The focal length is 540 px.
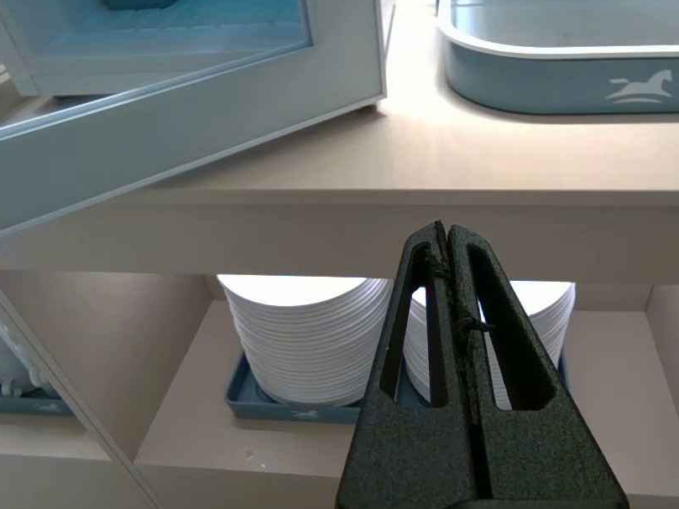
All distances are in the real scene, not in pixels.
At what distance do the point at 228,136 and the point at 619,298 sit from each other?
2.429ft

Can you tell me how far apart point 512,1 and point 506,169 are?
16.14 inches

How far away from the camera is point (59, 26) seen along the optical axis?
2.005ft

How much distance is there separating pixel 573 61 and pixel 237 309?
1.654 ft

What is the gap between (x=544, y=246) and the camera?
431 millimetres

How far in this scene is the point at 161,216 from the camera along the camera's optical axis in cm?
48.4

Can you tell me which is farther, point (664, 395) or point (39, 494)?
point (39, 494)

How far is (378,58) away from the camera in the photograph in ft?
1.57

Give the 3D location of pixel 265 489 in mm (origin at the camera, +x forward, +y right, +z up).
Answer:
(828, -109, -353)

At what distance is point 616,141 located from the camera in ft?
1.44

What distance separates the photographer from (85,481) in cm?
90.3

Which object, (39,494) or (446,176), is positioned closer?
(446,176)

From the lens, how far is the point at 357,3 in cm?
44.7

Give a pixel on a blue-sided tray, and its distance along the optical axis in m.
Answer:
(616, 61), 0.443 m

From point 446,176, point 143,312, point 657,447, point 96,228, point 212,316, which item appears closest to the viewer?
point 446,176

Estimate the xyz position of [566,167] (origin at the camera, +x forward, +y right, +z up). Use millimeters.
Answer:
(416, 179, 69)

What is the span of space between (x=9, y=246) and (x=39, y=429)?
0.49m

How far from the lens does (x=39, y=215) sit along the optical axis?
418 millimetres
